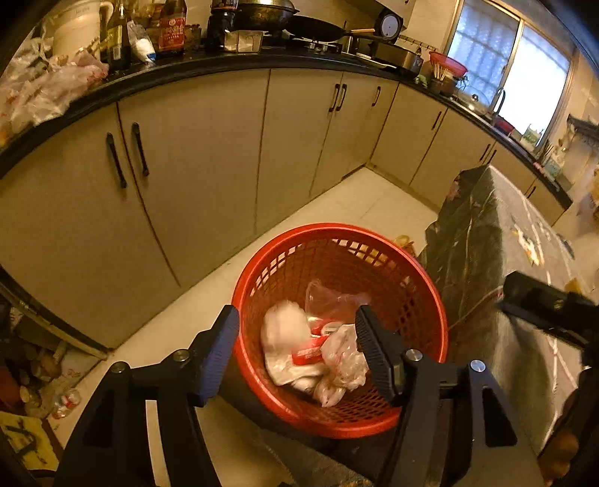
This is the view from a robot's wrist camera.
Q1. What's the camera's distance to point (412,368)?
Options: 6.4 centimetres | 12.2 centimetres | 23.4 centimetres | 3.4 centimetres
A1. 6.4 centimetres

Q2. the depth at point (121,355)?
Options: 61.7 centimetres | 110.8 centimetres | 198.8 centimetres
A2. 61.7 centimetres

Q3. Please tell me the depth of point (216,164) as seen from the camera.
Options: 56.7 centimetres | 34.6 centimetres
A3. 56.7 centimetres

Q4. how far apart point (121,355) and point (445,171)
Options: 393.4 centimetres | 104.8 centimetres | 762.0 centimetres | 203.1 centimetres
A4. 203.1 centimetres

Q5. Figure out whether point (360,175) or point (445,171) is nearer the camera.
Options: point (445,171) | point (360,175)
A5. point (445,171)

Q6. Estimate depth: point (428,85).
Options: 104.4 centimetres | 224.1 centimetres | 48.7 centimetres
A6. 104.4 centimetres

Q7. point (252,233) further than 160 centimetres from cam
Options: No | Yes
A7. No

